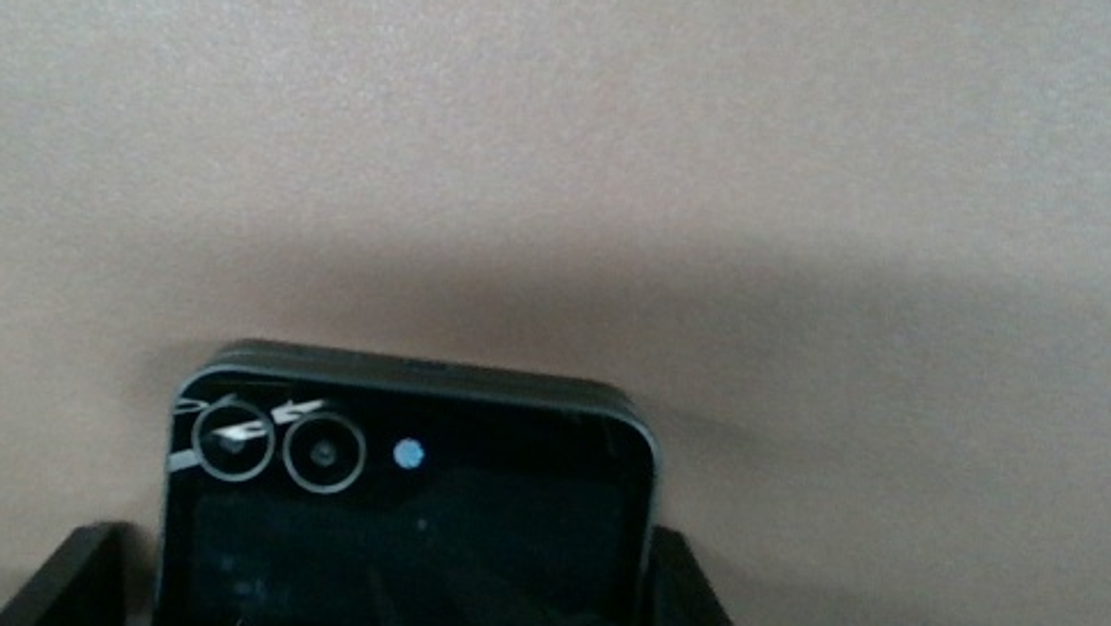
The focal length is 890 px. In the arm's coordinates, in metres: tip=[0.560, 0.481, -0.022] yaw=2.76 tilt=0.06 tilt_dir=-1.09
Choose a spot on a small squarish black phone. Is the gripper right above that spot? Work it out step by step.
Small squarish black phone: at (405, 548)
Spot straight below the gripper: (386, 555)
Gap right in the image ≈ 0.007 m
Gap up in the image ≈ 0.016 m
Image right, in the arm's axes = (cos(yaw), sin(yaw)) = (cos(2.76), sin(2.76)) = (-0.928, 0.372)
Image up, in the arm's axes = (-sin(yaw), cos(yaw)) = (-0.372, -0.928)
Move = gap right × image right + gap up × image up = 0.007 × (-0.928, 0.372) + 0.016 × (-0.372, -0.928) = (-0.012, -0.012) m
Target = tip + move = (0.560, 0.481) + (-0.012, -0.012) = (0.548, 0.469) m
Distance to move = √((-0.012)² + (-0.012)²) = 0.017 m
Lined up (within 0.02 m)? 0.017 < 0.02, so yes
